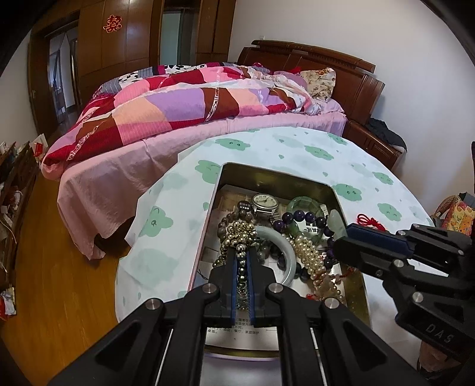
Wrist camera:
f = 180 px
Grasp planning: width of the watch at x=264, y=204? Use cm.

3.2 cm

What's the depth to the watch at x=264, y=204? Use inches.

8.5 in

